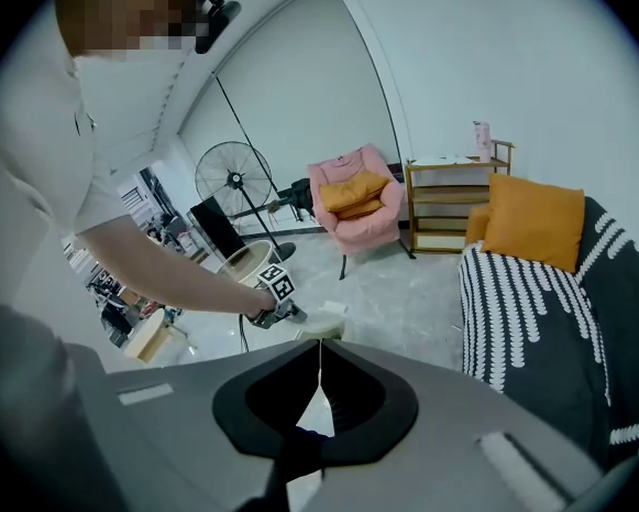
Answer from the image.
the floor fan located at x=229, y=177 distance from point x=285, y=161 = 0.725 m
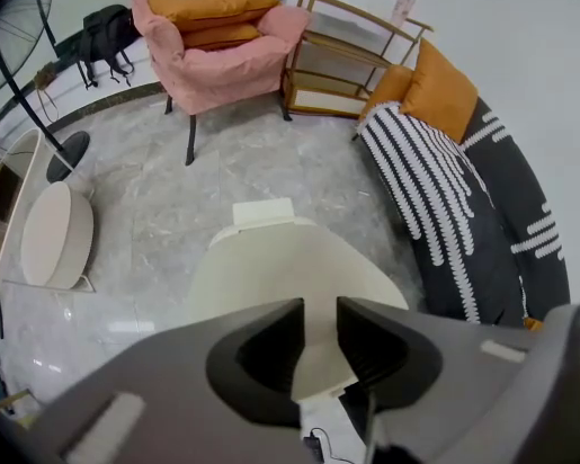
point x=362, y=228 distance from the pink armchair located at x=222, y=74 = 0.852 m
